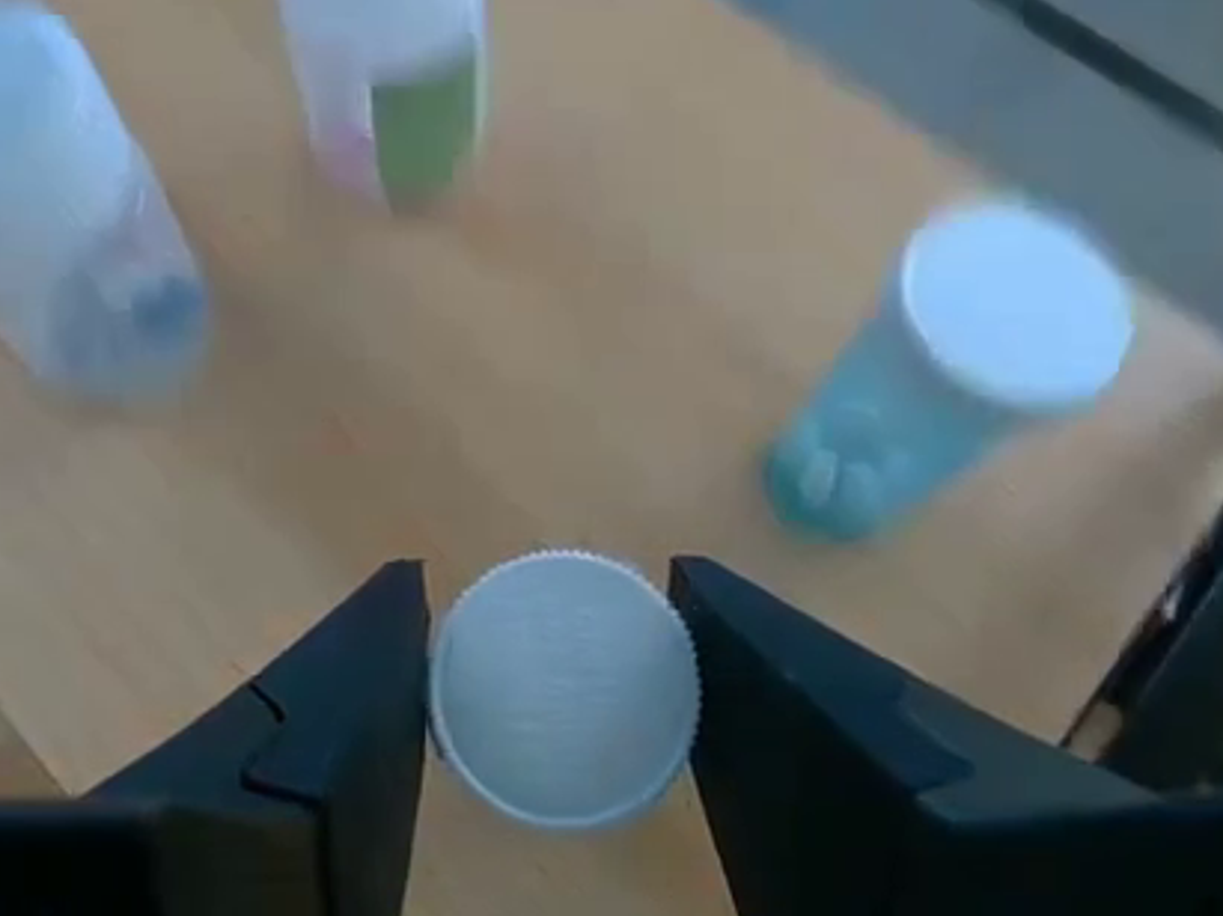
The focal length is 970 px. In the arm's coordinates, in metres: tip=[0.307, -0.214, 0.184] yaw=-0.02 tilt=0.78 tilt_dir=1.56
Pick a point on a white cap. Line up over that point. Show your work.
White cap: at (560, 694)
Spot straight below the gripper: (565, 597)
Gap right in the picture ≈ -0.002 m
Gap up in the picture ≈ -0.014 m
Picture right, in the arm's axes = (cos(yaw), sin(yaw)) = (cos(-0.02), sin(-0.02)) = (1.000, -0.020)
Picture up, in the arm's axes = (-sin(yaw), cos(yaw)) = (0.020, 1.000)
Move = gap right × picture right + gap up × picture up = -0.002 × (1.000, -0.020) + (-0.014) × (0.020, 1.000) = (-0.002, -0.014) m
Target = tip + move = (0.307, -0.214) + (-0.002, -0.014) = (0.305, -0.228) m
Length of the move = √((-0.002)² + (-0.014)²) = 0.014 m
Lined up before the move (within 0.02 m)? 0.014 < 0.02, so yes
